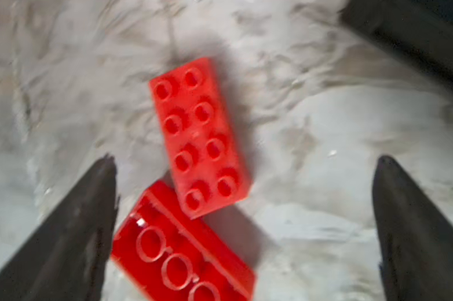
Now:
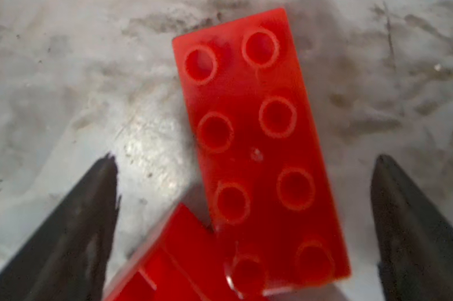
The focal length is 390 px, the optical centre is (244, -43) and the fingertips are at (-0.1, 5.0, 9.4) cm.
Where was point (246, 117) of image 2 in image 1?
[187, 115]
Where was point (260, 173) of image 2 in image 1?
[196, 144]
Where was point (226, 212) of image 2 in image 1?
[179, 168]
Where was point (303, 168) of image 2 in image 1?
[218, 138]
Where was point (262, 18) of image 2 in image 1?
[195, 62]
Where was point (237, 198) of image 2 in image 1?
[184, 160]
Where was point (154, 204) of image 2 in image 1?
[144, 185]
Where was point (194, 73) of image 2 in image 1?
[160, 96]
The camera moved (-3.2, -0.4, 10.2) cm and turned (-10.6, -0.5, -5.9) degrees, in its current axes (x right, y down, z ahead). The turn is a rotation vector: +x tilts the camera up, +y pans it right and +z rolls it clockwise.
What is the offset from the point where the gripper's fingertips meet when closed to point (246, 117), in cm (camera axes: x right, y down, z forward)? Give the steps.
In image 1: (187, 115)
Lens distortion: small
With the camera's turn undone = (187, 115) rotated by (10.6, 0.5, 5.9) degrees = (182, 30)
Shift in y = 30 - 117 = -87 px
Pixels from centre = 30 - (-43) = 73 px
Depth = (focal length * move down - pixels from centre * move ahead) / shift = (390 * (-0.4) - 73 * 10.2) / (-87) = (-156 - 744.6) / (-87) = -900.6 / (-87) = 10.4 cm
Right of the camera ~ 0.1 cm
Down from the camera ~ 4.0 cm
From the fingertips = (right, down, depth) - fingertips = (0.1, 4.0, 10.4) - (-0.1, 5.0, 9.4) = (0.2, -1.0, 1.0) cm
Is that point where the fingertips would close? maybe
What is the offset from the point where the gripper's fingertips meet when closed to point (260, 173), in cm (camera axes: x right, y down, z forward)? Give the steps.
In image 1: (196, 144)
Lens distortion: small
With the camera's turn undone = (196, 144) rotated by (10.6, 0.5, 5.9) degrees = (188, 56)
Shift in y = 56 - 173 = -117 px
Pixels from centre = 56 - (-43) = 99 px
Depth = (focal length * move down - pixels from centre * move ahead) / shift = (390 * (-0.4) - 99 * 10.2) / (-117) = (-156 - 1009.8) / (-117) = -1165.8 / (-117) = 10.0 cm
Right of the camera ~ 0.4 cm
Down from the camera ~ 5.2 cm
From the fingertips = (right, down, depth) - fingertips = (0.4, 5.2, 10.0) - (-0.1, 5.0, 9.4) = (0.5, 0.2, 0.6) cm
Is that point where the fingertips would close? yes
